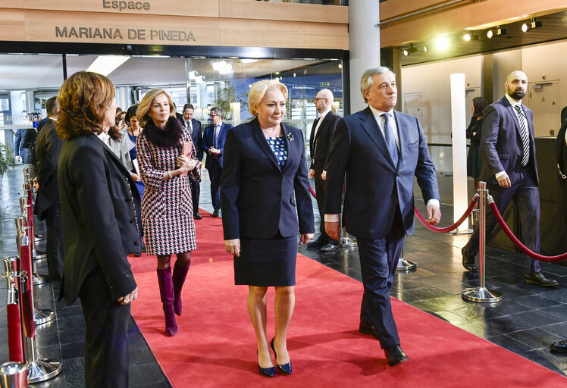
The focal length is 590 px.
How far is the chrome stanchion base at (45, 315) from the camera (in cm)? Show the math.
Edges: (33, 316), (54, 316)
True size ≈ 17.7 cm
Size in pixels = 54 − 33 = 21 px
Distance from the camera = focal length × true size ÷ size in pixels = 590 × 17.7 ÷ 21 = 497.3 cm
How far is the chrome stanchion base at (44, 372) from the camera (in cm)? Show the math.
Edges: (27, 370), (61, 370)
True size ≈ 22.2 cm
Size in pixels = 61 − 27 = 34 px
Distance from the camera = focal length × true size ÷ size in pixels = 590 × 22.2 ÷ 34 = 385.2 cm
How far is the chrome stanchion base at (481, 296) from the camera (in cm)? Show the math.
Edges: (461, 294), (502, 294)
True size ≈ 36.1 cm
Size in pixels = 502 − 461 = 41 px
Distance from the camera = focal length × true size ÷ size in pixels = 590 × 36.1 ÷ 41 = 519.5 cm
